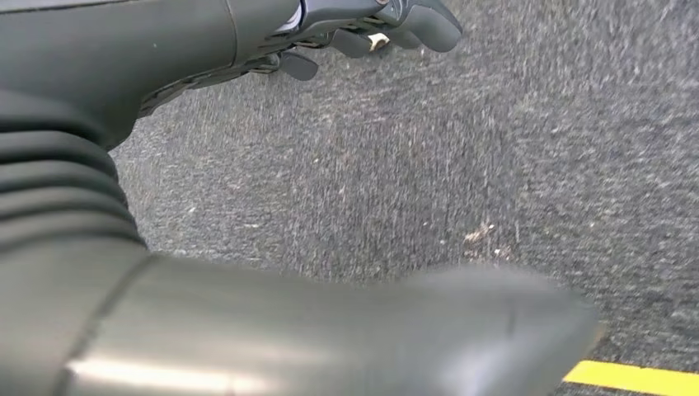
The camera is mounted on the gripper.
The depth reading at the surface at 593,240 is 0.33 m.
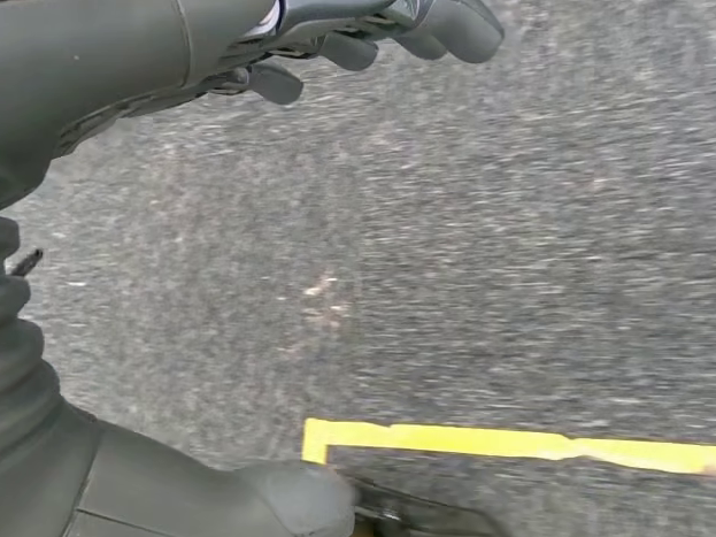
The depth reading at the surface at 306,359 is 0.44 m.
